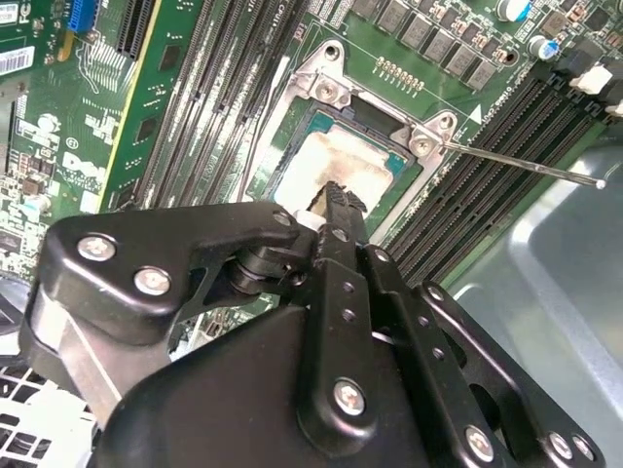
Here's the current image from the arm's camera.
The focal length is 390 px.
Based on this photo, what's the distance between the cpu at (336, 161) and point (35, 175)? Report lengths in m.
roughly 0.141 meters
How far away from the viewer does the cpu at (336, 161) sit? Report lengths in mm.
roughly 165 millimeters
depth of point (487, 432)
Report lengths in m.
roughly 0.069 meters
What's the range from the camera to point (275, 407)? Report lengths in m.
roughly 0.062 meters
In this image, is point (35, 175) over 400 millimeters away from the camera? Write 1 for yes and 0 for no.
0
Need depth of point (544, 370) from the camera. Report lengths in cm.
roughly 14.8 centimeters
